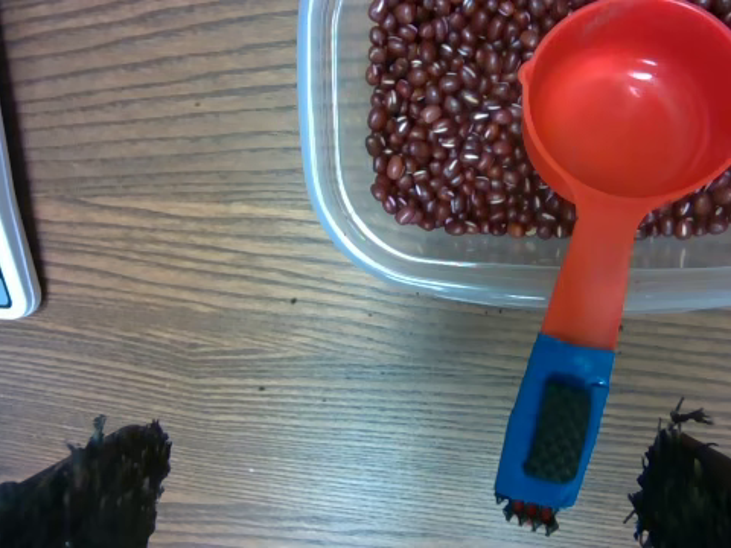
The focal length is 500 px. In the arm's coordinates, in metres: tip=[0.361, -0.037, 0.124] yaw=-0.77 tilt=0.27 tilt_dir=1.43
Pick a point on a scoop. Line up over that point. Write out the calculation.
Scoop: at (643, 111)
Going straight down, the gripper lands at: (460, 290)
Gap right in the picture ≈ 0.059 m
Gap up in the picture ≈ 0.071 m
Picture right, in the arm's axes = (cos(yaw), sin(yaw)) = (cos(-0.77), sin(-0.77)) = (0.718, -0.696)
Picture up, in the arm's axes = (-sin(yaw), cos(yaw)) = (0.696, 0.718)
Move = gap right × picture right + gap up × picture up = 0.059 × (0.718, -0.696) + 0.071 × (0.696, 0.718) = (0.092, 0.010) m
New position = tip + move = (0.361, -0.037) + (0.092, 0.010) = (0.453, -0.027) m
Length of the move = √(0.092² + 0.010²) = 0.093 m
Already lined up (within 0.02 m)? 0.093 ≥ 0.02, so no
